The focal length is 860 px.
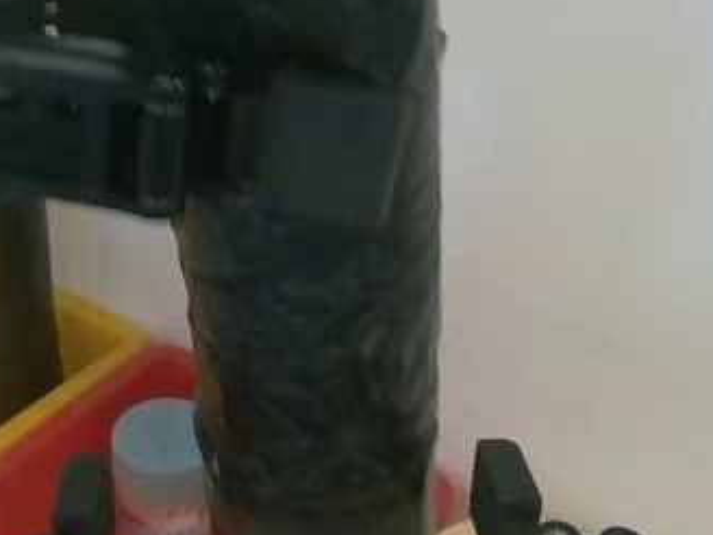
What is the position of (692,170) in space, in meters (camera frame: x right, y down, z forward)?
(0.111, -0.032, 0.301)

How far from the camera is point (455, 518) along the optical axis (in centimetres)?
38.9

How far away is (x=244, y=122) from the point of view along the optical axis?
11.1 centimetres

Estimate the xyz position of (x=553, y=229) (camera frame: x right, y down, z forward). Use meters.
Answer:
(0.073, -0.014, 0.333)

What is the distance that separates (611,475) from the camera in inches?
14.23

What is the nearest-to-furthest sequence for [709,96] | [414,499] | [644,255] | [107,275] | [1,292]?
[414,499] → [709,96] → [644,255] → [1,292] → [107,275]

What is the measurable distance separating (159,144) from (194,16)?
0.059 ft

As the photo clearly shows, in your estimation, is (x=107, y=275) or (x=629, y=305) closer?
(x=629, y=305)

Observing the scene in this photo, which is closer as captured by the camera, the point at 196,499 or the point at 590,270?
the point at 590,270

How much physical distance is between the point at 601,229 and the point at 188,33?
0.241m

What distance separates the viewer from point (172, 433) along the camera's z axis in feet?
1.233

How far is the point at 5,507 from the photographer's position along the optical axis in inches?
14.40

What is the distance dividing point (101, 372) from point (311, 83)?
352 millimetres

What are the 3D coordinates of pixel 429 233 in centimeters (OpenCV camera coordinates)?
(1.0, -0.5, 13.0)

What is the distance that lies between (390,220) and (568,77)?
20.6cm

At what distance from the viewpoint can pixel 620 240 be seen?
1.055 feet

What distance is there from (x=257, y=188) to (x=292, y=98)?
1.4 cm

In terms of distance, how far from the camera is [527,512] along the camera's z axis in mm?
160

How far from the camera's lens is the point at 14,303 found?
402mm

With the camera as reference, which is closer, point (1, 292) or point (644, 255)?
point (644, 255)

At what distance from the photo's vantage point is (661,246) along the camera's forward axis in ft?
1.036

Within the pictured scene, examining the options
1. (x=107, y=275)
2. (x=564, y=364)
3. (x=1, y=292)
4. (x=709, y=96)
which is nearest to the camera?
(x=709, y=96)
